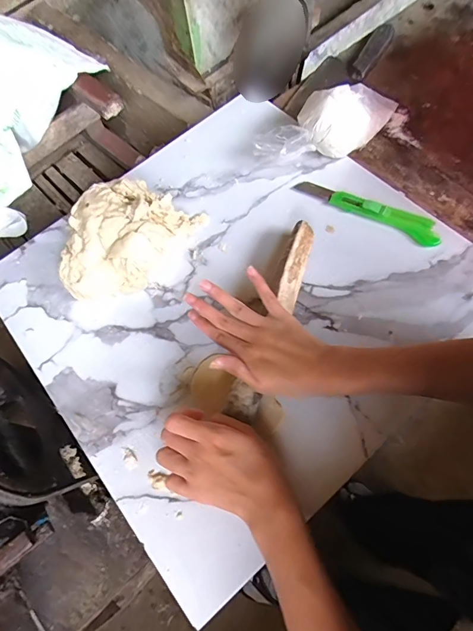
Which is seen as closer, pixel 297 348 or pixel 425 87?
pixel 297 348

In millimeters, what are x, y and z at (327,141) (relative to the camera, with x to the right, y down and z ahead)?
(118, -228, 502)

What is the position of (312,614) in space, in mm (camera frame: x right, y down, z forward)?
(54, 213, 274)

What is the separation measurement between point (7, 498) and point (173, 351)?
0.214 metres

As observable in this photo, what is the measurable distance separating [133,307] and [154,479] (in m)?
0.202

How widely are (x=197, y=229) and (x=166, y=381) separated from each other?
0.207 meters

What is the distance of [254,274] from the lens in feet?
1.320

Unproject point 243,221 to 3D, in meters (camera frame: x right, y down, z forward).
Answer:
(0.009, -0.125, 0.514)

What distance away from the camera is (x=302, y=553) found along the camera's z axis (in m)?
0.294

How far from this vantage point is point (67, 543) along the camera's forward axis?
0.588m

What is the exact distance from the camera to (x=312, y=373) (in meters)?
0.361

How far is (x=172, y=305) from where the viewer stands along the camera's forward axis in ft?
1.561

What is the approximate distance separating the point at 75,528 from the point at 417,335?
56.6cm

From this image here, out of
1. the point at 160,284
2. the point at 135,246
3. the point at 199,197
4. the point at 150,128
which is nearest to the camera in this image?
the point at 135,246

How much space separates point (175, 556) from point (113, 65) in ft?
3.726

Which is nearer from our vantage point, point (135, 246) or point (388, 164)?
point (135, 246)

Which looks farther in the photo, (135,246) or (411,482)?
(411,482)

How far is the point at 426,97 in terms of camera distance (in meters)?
0.574

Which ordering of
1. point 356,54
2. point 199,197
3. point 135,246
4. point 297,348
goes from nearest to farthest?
point 297,348 < point 135,246 < point 199,197 < point 356,54

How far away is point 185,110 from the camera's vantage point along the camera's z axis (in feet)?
3.036

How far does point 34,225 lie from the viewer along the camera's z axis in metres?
1.057

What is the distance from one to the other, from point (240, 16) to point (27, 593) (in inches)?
45.50

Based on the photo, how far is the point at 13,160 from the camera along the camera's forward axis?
82.1cm
